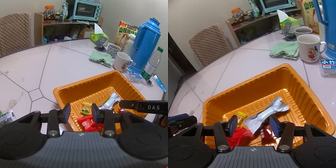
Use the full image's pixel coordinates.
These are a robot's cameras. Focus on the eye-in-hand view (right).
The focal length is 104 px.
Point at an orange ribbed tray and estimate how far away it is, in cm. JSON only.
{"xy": [248, 82], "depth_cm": 28.0}
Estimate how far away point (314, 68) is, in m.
0.312
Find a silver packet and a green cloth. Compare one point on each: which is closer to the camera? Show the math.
Silver packet: pixel (268, 113), depth ~ 24.3 cm
Green cloth: pixel (284, 50), depth ~ 38.1 cm
Depths: 24.3 < 38.1
Answer: silver packet
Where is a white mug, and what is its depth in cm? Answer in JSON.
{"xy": [309, 49], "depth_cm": 28.4}
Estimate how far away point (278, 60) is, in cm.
40.3
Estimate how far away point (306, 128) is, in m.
0.079
